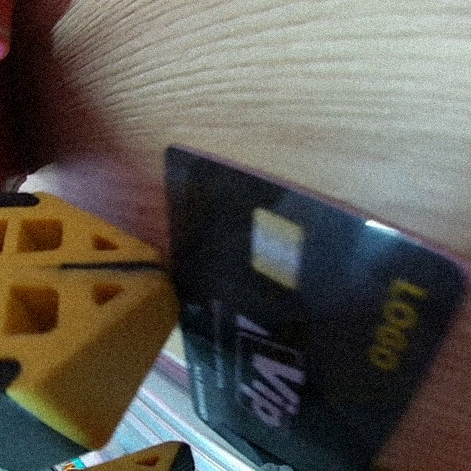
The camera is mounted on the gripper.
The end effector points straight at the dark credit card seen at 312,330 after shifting 5 mm to the right and 50 mm up.
